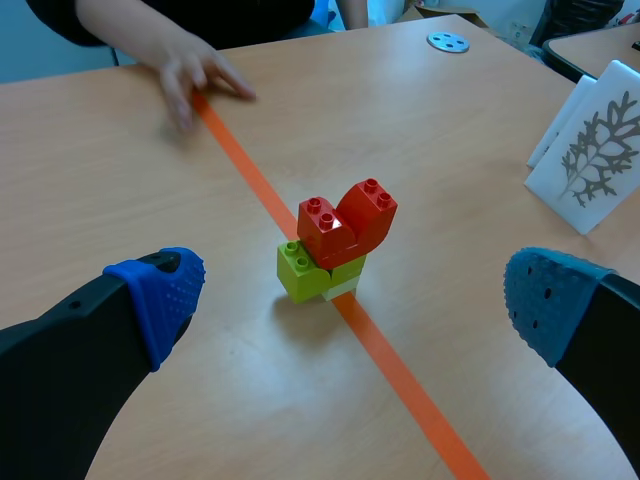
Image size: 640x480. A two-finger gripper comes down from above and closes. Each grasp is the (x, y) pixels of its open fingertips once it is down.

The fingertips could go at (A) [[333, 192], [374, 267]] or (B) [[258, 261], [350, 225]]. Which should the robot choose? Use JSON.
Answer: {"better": "A", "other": "finger_hits_object"}

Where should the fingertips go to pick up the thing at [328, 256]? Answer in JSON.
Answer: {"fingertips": [[287, 207], [391, 255]]}

